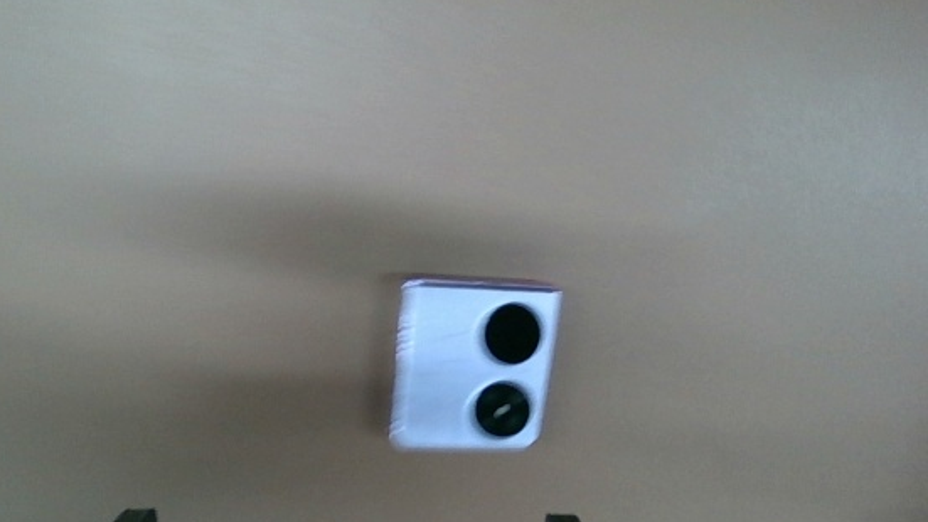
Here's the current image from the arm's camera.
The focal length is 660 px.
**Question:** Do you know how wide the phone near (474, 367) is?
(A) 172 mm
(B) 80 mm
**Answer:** B

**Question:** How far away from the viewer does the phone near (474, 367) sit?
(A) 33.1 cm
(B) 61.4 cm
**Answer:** A

